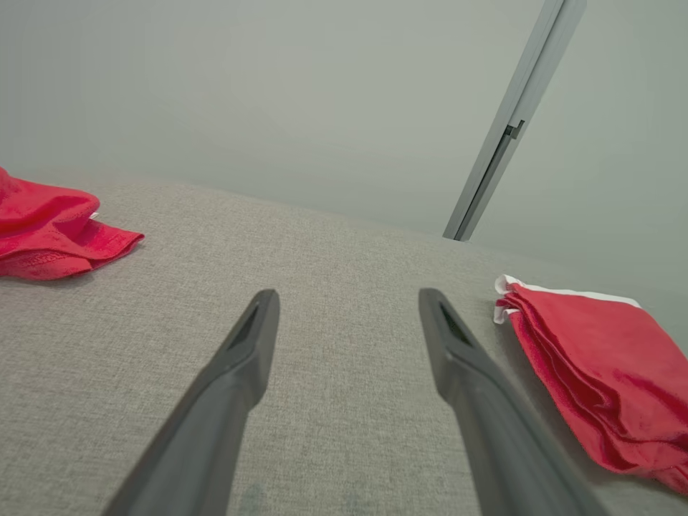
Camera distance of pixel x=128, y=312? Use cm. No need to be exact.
roughly 22 centimetres
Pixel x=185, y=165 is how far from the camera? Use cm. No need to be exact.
roughly 69 centimetres
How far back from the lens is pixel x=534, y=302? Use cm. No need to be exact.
roughly 27 centimetres
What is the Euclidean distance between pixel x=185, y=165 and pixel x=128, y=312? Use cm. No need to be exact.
roughly 54 centimetres
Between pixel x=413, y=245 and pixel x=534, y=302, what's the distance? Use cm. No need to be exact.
roughly 16 centimetres
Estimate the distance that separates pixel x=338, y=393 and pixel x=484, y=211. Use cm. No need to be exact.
roughly 65 centimetres
